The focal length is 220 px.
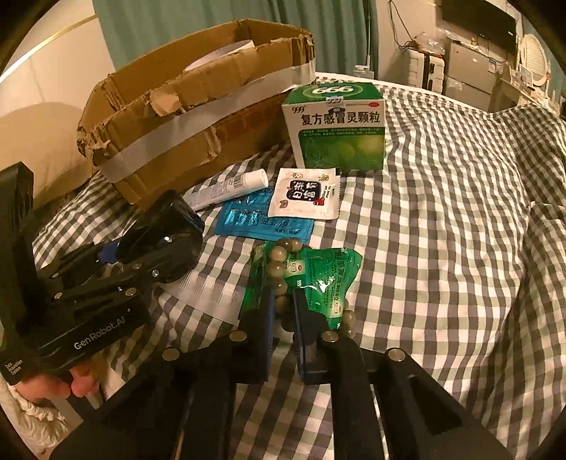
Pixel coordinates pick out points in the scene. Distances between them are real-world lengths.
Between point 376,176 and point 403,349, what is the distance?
0.543 feet

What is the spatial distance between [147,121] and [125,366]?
0.21 metres

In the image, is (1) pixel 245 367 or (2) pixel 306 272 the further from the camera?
(2) pixel 306 272

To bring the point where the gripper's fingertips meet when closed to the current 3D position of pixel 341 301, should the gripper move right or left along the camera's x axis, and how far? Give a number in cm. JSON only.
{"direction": "right", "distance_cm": 3.4}

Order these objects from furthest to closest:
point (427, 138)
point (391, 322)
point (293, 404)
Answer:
point (427, 138)
point (391, 322)
point (293, 404)

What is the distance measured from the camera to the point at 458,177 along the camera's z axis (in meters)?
0.19

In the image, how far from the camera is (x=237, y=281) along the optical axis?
16.9 cm

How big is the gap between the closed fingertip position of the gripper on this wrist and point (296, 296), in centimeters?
2.0

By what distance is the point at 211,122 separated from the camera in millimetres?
185

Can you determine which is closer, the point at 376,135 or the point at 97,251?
the point at 97,251

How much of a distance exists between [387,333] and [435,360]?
1.69 inches

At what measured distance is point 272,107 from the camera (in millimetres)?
216

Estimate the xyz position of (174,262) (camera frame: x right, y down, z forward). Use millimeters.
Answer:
(-75, 18, 138)

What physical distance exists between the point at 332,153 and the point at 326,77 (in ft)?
1.07

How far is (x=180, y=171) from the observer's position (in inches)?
8.27

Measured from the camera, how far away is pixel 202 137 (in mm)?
193

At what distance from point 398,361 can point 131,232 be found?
0.18 m

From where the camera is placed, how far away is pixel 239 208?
0.21 m

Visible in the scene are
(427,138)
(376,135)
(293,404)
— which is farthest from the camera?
(427,138)

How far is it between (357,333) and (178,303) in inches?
5.68

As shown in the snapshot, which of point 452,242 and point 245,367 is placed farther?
point 452,242

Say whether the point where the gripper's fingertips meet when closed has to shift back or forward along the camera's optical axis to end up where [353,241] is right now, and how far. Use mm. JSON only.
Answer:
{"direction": "forward", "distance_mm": 43}

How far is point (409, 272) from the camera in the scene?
0.15 m

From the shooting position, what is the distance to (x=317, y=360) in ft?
0.23

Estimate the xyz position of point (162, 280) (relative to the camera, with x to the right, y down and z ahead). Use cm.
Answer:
(-9.8, 3.6, 15.6)

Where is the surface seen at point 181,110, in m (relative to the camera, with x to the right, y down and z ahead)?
(-0.089, -0.110, 0.152)

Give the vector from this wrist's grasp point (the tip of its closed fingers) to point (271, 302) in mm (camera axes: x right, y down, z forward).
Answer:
(-7, -3, -23)
